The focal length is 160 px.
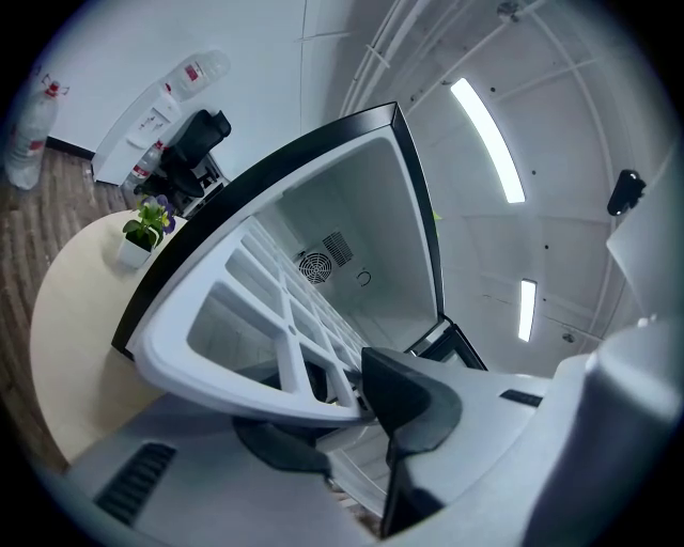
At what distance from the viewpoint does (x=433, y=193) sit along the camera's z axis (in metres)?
2.882

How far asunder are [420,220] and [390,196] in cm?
5.1

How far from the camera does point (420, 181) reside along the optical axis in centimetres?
16.4

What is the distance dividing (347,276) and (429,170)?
3.347 meters

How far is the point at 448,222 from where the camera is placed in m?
3.029

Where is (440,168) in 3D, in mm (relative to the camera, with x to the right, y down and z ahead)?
(1769, -1887, 2322)

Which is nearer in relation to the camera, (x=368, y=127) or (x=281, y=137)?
(x=368, y=127)

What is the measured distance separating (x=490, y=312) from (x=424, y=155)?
3.857 metres

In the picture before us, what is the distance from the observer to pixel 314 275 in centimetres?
39.3

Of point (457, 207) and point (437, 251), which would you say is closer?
point (437, 251)

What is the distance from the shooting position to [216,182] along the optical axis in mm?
1450

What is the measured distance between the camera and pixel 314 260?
1.240 feet

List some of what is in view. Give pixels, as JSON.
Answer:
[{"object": "shelf", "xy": [247, 319]}]

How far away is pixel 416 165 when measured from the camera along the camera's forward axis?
0.502 feet

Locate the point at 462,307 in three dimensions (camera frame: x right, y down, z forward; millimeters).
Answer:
(3517, 997, 4037)

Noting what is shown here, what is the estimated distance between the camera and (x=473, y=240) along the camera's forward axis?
2.670 m

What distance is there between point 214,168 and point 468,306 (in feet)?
19.449

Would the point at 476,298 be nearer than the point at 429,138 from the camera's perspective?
No
